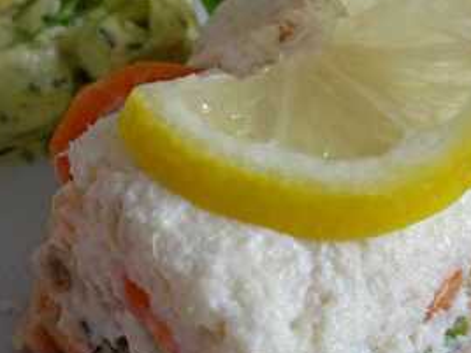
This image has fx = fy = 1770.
<question>please estimate depth for the orange carrot piece at column 104, row 104
Give it in cm. Number only.</question>
<answer>25.3</answer>
<question>Work out how far the salmon terrine at column 276, row 302 is from the camera's viewpoint. Give it in cm. Number only.</question>
<answer>21.0</answer>
